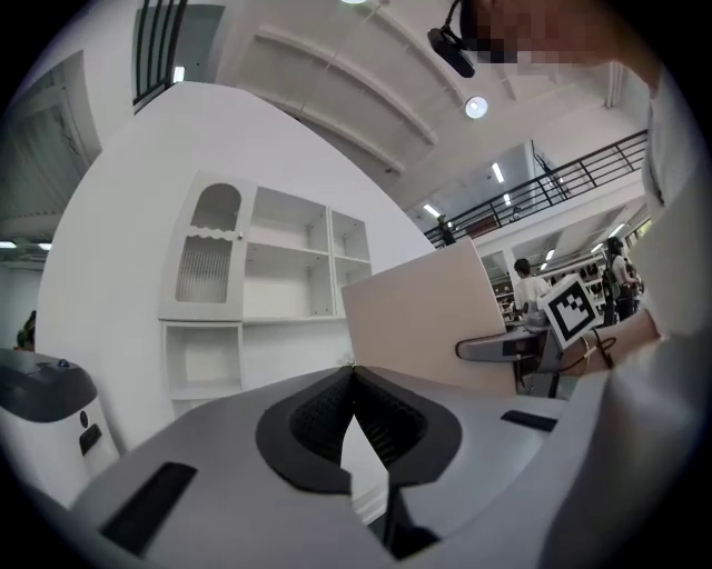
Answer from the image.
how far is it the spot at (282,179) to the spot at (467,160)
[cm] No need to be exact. ~560 centimetres
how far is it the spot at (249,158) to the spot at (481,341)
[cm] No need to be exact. ~148 centimetres
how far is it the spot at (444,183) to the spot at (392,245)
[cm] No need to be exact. ~451 centimetres
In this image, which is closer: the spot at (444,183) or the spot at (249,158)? the spot at (249,158)
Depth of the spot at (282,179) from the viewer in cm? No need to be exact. ~101 centimetres
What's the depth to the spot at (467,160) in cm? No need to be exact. ~377 centimetres
